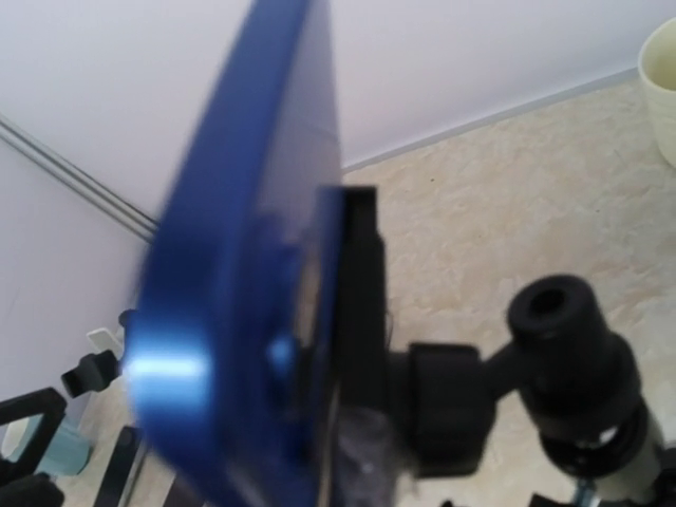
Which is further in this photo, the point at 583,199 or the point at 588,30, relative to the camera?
the point at 588,30

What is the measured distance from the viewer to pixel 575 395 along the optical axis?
0.345 ft

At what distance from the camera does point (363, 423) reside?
0.081 metres

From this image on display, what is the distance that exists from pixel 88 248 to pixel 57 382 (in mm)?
248

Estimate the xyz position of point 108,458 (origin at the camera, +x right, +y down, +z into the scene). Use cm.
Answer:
(-31.5, 28.7, 69.5)

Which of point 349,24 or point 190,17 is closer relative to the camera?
point 349,24

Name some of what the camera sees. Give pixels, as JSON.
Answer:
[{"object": "blue phone", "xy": [238, 306]}, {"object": "black clamp", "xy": [359, 306]}]

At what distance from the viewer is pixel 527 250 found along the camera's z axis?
1.418ft

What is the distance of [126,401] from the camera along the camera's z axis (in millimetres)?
747

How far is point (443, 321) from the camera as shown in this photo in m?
0.452

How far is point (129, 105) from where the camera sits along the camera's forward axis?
733mm

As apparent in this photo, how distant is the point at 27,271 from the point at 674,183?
0.917 m

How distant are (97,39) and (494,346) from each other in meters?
0.596

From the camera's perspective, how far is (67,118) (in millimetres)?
796

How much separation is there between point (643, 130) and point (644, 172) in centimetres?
4.7

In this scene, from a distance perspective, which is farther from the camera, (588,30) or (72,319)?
(72,319)

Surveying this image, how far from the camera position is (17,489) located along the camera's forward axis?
0.188 m

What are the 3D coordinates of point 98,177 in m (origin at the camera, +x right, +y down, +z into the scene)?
(-0.428, -0.139, 0.933)
